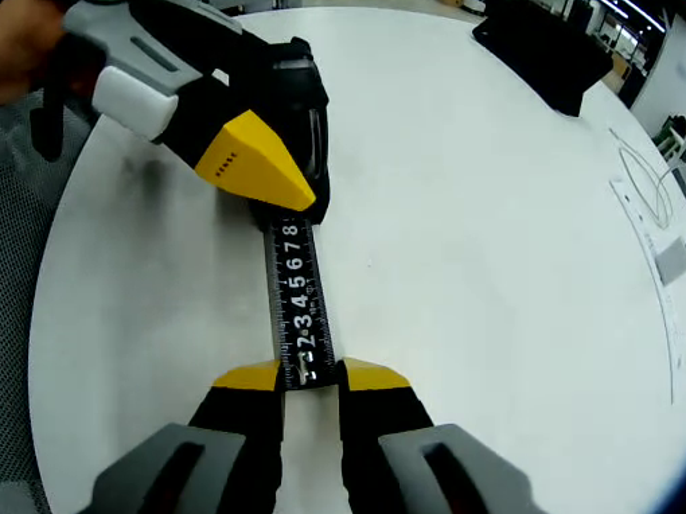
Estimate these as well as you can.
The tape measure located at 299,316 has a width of 0.02 metres.
